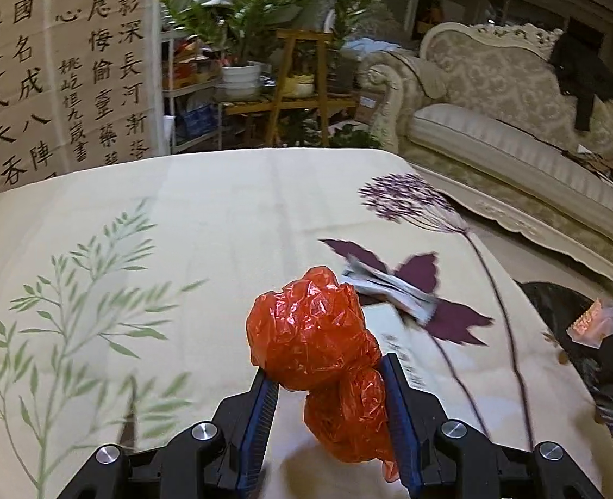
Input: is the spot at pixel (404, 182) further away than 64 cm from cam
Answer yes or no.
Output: no
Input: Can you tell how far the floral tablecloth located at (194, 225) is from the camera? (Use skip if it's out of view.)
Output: 28.6 cm
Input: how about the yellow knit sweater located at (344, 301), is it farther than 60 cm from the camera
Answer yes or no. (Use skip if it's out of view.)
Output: skip
